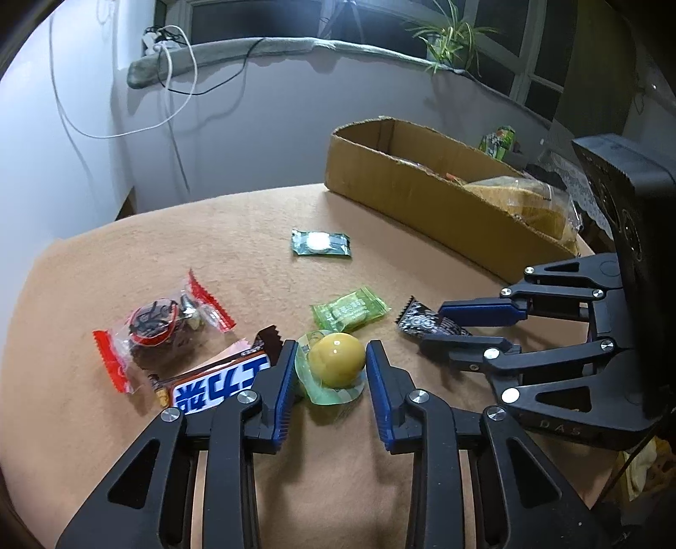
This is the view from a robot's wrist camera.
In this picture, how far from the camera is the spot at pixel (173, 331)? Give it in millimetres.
~115 mm
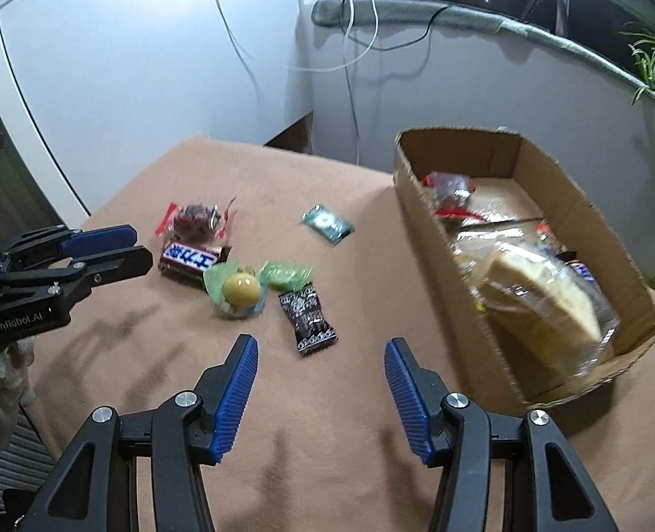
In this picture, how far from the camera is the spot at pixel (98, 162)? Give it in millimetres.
~324 mm
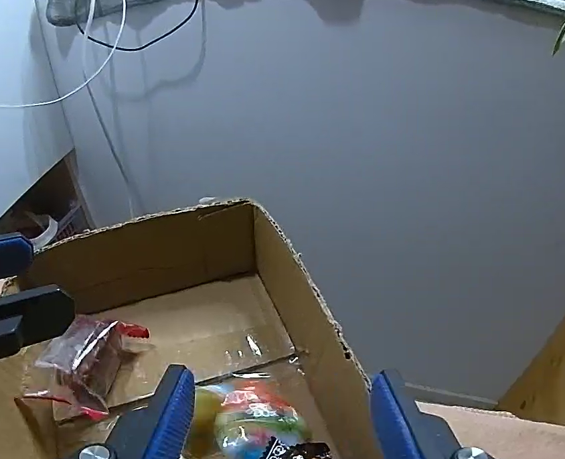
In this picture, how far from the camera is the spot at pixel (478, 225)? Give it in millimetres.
~567 mm
